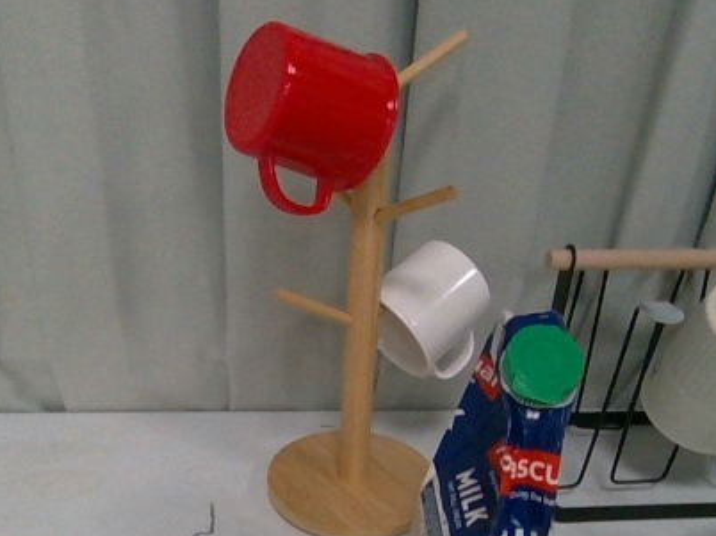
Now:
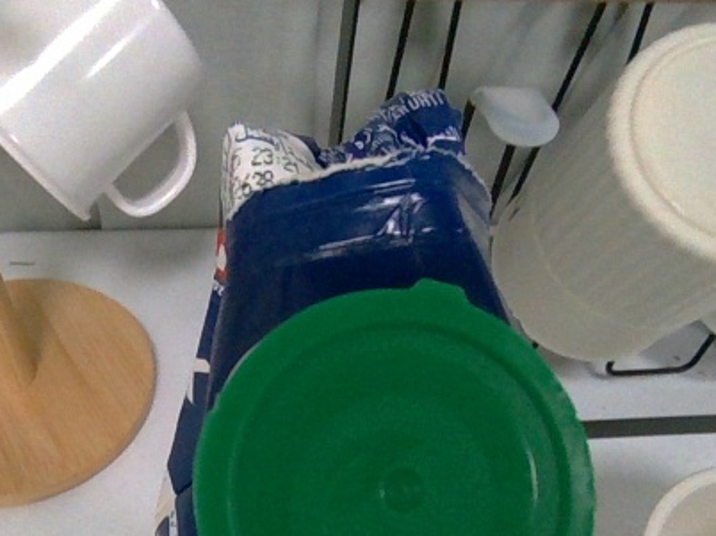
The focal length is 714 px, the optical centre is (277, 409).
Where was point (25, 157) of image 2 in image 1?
[421, 337]
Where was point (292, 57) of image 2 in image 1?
[512, 303]
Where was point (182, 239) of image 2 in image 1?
[424, 414]
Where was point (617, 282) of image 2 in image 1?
out of view
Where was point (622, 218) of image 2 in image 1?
out of view
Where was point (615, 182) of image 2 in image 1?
out of view
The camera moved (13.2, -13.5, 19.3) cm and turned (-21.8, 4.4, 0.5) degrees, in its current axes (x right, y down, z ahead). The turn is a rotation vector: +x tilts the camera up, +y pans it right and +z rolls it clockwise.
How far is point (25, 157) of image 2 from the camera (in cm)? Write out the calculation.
Same point in image 1: (421, 337)
Lens distortion: small
Without the rotation = (421, 337) rotated by (21.8, -4.4, -0.5) degrees = (376, 38)
Shift in x = 376 − 25 = 351 px
Pixels from centre = 376 − 277 = 99 px
Depth = (focal length × move right − pixels from centre × move ahead) / shift = (714 × 13.2 − 99 × 19.3) / 351 = (9424.8 − 1910.7) / 351 = 7514.1 / 351 = 21.4 cm
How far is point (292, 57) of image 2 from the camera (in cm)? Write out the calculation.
Same point in image 1: (512, 303)
Lens distortion: small
Without the rotation = (512, 303) rotated by (21.8, -4.4, -0.5) degrees = (479, -3)
Shift in x = 479 − 292 = 187 px
Pixels from centre = 479 − 277 = 202 px
Depth = (focal length × move right − pixels from centre × move ahead) / shift = (714 × 13.2 − 202 × 19.3) / 187 = (9424.8 − 3898.6) / 187 = 5526.2 / 187 = 29.6 cm
